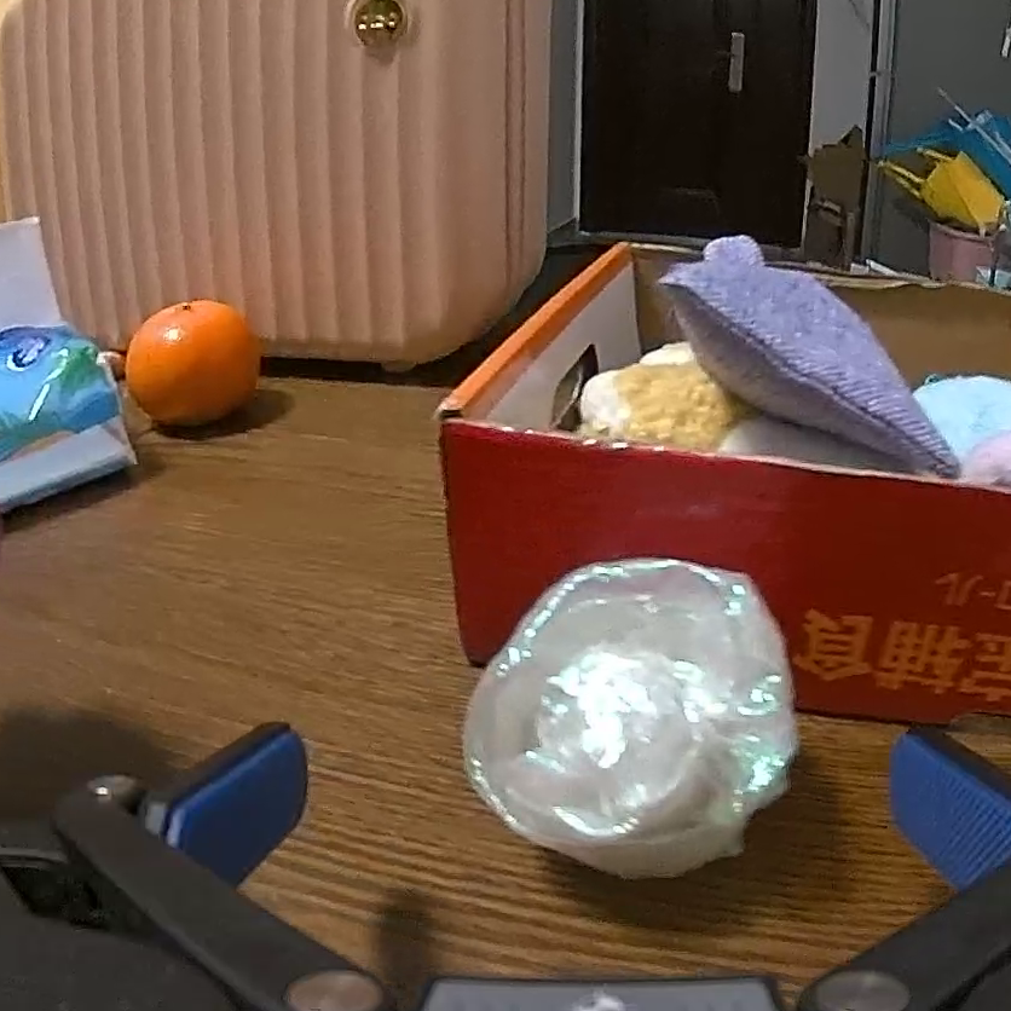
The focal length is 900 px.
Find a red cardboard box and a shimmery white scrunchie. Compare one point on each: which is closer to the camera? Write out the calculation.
Red cardboard box: pixel (987, 605), depth ≈ 19.6 cm
Shimmery white scrunchie: pixel (630, 720), depth ≈ 15.3 cm
Depths: 15.3 < 19.6
Closer: shimmery white scrunchie
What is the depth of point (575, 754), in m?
0.152
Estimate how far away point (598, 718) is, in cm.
15.4
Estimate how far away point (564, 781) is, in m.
0.151
